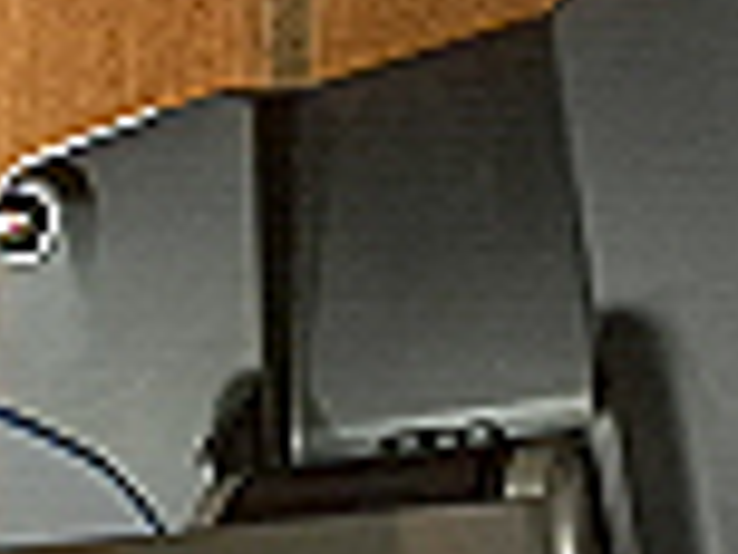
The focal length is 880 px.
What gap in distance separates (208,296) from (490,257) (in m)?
0.166

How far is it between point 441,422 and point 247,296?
0.132m

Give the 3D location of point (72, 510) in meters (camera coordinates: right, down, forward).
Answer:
(-0.175, 0.140, 0.538)

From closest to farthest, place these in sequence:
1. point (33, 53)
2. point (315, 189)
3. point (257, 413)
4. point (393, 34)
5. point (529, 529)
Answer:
point (529, 529) → point (257, 413) → point (315, 189) → point (393, 34) → point (33, 53)

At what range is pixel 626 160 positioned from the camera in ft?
1.363

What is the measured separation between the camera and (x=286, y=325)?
51.7cm

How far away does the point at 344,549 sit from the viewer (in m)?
0.231

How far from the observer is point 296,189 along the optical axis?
551 mm

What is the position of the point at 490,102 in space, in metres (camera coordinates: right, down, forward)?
(0.070, -0.100, 0.502)

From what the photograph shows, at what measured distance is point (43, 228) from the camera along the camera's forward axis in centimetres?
58.7

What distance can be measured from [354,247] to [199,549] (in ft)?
1.110

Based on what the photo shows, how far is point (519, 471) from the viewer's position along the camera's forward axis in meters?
0.330

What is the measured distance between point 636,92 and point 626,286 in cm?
9.7

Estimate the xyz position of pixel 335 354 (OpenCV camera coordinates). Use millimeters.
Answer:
(-19, 45, 509)

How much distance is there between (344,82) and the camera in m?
0.563

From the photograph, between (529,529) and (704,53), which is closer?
(529,529)

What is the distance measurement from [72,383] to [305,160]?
0.649 feet

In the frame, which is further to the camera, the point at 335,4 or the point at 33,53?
the point at 33,53

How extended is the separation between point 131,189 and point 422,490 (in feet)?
1.027

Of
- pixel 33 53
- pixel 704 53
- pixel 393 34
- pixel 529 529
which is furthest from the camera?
pixel 33 53

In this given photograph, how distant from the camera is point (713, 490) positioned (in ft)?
1.194

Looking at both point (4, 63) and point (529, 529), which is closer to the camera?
point (529, 529)

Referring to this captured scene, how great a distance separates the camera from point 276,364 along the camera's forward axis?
504 millimetres
